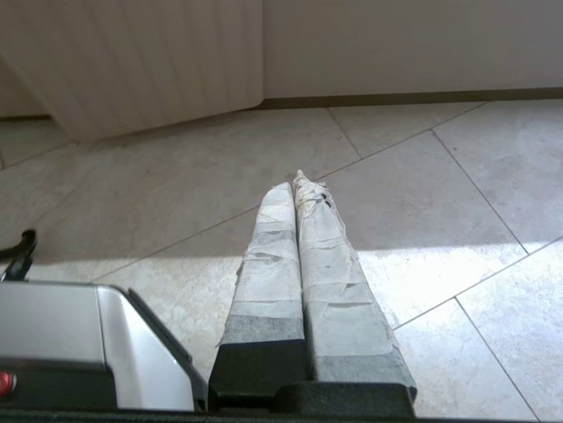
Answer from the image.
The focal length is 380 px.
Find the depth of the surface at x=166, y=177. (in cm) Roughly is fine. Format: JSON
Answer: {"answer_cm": 83}
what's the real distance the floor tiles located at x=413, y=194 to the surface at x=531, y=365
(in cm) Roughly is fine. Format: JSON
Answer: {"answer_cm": 38}
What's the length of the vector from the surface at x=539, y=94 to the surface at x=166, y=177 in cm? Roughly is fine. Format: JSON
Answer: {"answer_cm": 90}
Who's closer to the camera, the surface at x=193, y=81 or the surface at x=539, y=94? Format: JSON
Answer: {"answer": "surface at x=193, y=81"}
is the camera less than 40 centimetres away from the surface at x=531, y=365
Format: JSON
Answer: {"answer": false}
